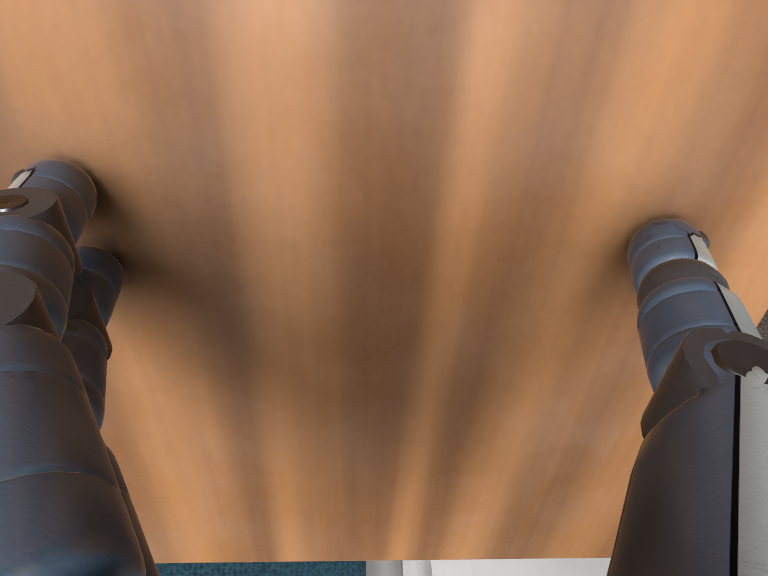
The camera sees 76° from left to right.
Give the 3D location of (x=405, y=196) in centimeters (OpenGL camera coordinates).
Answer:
(0.5, 2.3, -12.3)

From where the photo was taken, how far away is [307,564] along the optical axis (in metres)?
1.100

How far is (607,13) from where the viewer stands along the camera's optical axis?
0.101 meters

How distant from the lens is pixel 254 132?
0.113m

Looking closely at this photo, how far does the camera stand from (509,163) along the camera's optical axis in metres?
0.119

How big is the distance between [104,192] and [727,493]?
0.135 m

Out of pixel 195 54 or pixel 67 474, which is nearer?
pixel 67 474

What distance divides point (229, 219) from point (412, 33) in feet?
0.205

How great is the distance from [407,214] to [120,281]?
76 mm

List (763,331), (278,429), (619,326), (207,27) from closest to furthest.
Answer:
(207,27)
(619,326)
(278,429)
(763,331)

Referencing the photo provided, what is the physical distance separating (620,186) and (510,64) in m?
0.043

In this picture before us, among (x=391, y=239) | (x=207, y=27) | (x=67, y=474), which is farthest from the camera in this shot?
(x=391, y=239)

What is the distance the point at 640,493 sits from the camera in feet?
0.215

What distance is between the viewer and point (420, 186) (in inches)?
4.80

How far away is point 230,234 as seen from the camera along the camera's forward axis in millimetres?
128

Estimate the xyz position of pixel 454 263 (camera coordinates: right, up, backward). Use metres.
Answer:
(0.020, 0.007, -0.135)

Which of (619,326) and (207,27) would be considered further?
(619,326)

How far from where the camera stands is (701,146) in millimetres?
118

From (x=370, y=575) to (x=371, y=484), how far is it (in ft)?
4.325

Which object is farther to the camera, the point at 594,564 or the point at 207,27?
the point at 594,564

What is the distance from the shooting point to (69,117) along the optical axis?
4.32 inches

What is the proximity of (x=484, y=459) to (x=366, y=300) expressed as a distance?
3.49 inches

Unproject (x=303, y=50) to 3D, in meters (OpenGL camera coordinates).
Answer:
(-0.017, 0.050, -0.103)
